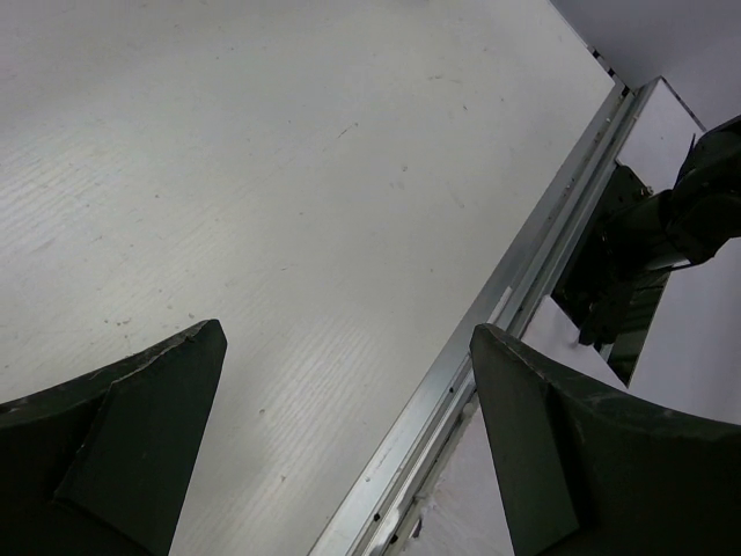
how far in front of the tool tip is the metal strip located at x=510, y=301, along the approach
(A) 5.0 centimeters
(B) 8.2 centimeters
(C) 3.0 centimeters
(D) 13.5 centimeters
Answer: D
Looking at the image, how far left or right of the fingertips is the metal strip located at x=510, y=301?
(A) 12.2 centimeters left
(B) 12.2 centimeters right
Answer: B
